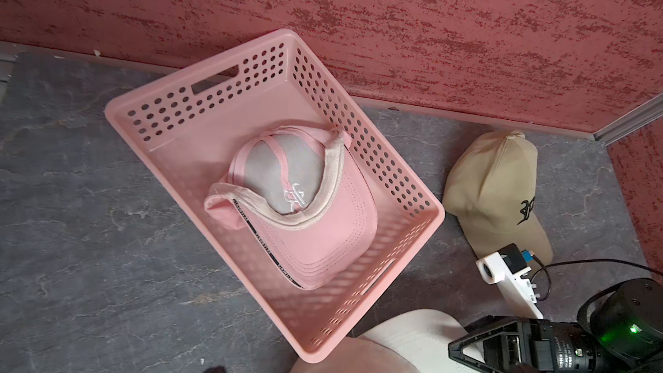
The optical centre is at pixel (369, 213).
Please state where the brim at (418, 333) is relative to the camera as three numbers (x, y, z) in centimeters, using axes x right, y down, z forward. (6.2, 13.7, 35.6)
